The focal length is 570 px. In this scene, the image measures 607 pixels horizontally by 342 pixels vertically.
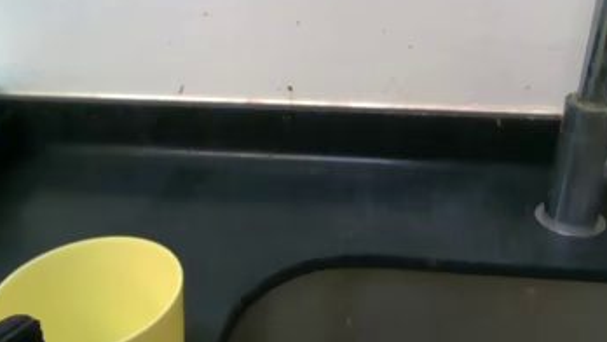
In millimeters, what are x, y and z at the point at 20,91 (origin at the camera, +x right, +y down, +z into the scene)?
(-266, -75, 542)

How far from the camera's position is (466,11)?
1.461 ft

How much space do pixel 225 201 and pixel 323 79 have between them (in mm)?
135

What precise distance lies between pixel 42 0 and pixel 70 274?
1.078 feet

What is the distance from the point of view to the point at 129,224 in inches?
16.92

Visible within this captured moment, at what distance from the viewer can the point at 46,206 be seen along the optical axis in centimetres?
45.7

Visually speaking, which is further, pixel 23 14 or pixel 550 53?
pixel 23 14

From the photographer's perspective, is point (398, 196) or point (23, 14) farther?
point (23, 14)

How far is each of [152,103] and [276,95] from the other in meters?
0.111

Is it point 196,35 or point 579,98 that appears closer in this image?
point 579,98

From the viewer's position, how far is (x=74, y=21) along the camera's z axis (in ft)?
1.647

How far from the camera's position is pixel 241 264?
1.252 ft

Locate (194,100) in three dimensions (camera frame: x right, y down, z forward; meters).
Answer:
(-0.097, -0.063, 0.514)

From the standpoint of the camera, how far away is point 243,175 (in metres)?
0.486

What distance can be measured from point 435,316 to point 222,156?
0.794ft

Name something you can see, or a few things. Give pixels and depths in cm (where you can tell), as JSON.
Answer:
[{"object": "faucet", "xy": [604, 67], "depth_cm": 35.1}, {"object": "yellow cup", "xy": [98, 337]}]

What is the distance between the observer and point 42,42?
516 millimetres

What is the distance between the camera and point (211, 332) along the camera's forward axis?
0.329 m
